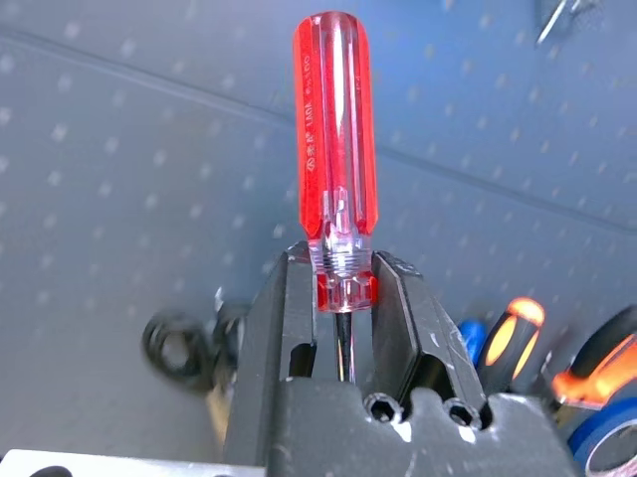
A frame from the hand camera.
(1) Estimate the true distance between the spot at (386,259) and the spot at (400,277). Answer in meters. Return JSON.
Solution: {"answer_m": 0.011}
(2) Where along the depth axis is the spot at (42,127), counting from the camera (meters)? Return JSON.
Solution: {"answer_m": 0.197}
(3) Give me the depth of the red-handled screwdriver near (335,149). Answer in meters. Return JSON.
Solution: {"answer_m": 0.113}
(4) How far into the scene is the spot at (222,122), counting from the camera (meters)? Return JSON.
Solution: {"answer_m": 0.210}
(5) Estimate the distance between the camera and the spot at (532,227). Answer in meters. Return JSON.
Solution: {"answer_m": 0.263}
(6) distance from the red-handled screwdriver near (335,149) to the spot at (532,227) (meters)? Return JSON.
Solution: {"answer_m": 0.207}
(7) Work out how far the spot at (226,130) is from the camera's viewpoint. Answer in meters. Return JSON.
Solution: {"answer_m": 0.211}
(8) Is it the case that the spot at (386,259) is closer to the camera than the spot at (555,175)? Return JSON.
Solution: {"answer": true}
